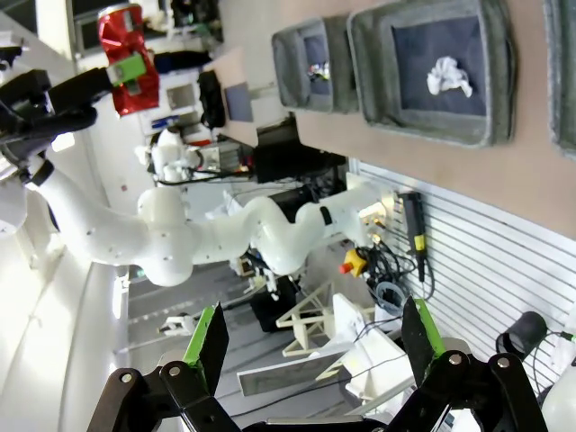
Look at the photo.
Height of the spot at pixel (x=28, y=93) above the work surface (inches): 22.6
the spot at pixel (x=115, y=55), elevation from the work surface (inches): 18.4
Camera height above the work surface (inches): 17.5
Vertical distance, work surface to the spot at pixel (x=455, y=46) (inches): 0.0
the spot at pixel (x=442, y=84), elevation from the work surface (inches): 1.2
